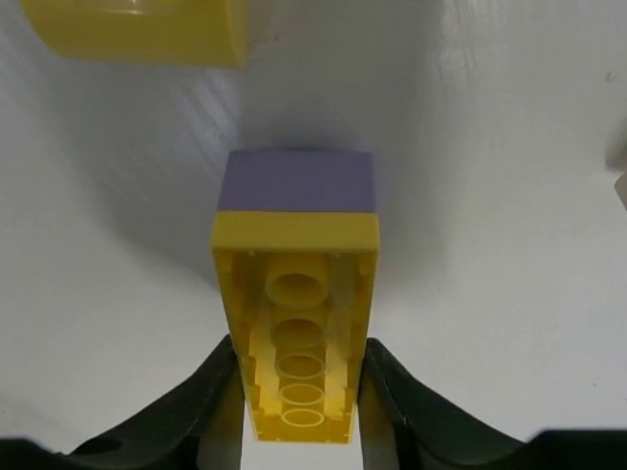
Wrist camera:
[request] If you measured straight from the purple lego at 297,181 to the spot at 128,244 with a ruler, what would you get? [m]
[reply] It's about 0.062 meters.
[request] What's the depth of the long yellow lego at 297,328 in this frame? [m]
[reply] Depth: 0.121 meters.
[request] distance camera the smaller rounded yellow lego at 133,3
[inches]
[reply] Roughly 3.0 inches from the viewpoint.
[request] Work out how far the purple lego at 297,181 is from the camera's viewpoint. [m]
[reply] I'd estimate 0.106 meters.
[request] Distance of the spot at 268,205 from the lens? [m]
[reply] 0.102 meters, roughly.
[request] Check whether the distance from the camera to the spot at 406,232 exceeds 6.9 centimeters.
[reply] Yes
